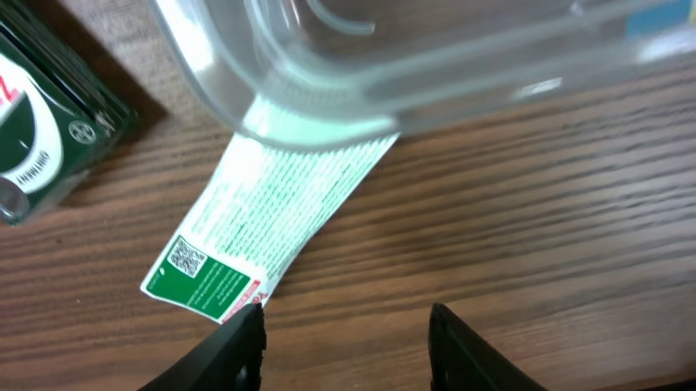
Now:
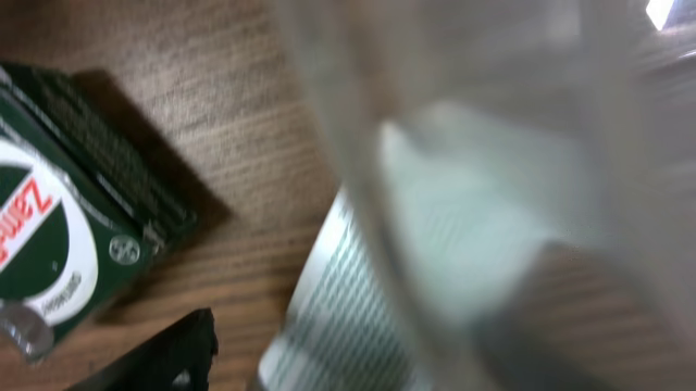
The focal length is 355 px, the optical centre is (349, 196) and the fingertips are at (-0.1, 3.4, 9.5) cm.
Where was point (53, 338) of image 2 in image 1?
[29, 204]
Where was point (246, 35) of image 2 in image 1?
out of view
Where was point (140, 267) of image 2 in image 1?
[96, 149]
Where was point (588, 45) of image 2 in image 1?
out of view
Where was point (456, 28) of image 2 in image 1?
out of view
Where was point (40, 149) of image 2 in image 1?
[3, 50]
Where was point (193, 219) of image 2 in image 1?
[135, 115]
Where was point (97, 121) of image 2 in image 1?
[44, 28]
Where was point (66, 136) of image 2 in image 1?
[22, 39]
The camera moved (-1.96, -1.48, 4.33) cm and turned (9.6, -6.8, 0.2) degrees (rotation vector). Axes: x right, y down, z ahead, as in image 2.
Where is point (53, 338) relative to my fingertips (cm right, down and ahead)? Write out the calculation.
In image 1: (29, 204)
Lens distortion: small
Corrected for the turn = (29, 204) rotated by (-9.6, 6.8, -0.2) degrees = (94, 262)
Disparity in y = 262 - 338 = -76 px
Pixels from centre = 262 - 196 = 66 px
Depth = (focal length * move down - pixels from centre * move ahead) / disparity = (355 * (-1.48) - 66 * 4.33) / (-76) = (-525.4 - 285.78) / (-76) = -811.18 / (-76) = 10.7 cm
Right of the camera = (x - centre x) * depth / focal length = (53 - 349) * 10.7 / 355 = -8.9 cm
Down from the camera = (y - centre y) * depth / focal length = (338 - 196) * 10.7 / 355 = 4.3 cm
Offset = (right, down, depth) - fingertips = (-8.9, 4.3, 10.7) - (-0.1, 3.4, 9.5) = (-8.8, 0.9, 1.2) cm
Between the fingers? no
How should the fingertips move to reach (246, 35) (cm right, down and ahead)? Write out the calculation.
In image 1: out of view, so can't triangulate
Depth by eye ~ 10.4 cm
Right of the camera = (x - centre x) * depth / focal length = (246 - 349) * 10.4 / 355 = -3.0 cm
Down from the camera = (y - centre y) * depth / focal length = (35 - 196) * 10.4 / 355 = -4.7 cm
Offset = (right, down, depth) - fingertips = (-3.0, -4.7, 10.4) - (-0.1, 3.4, 9.5) = (-2.9, -8.1, 0.9) cm
Between the fingers? no
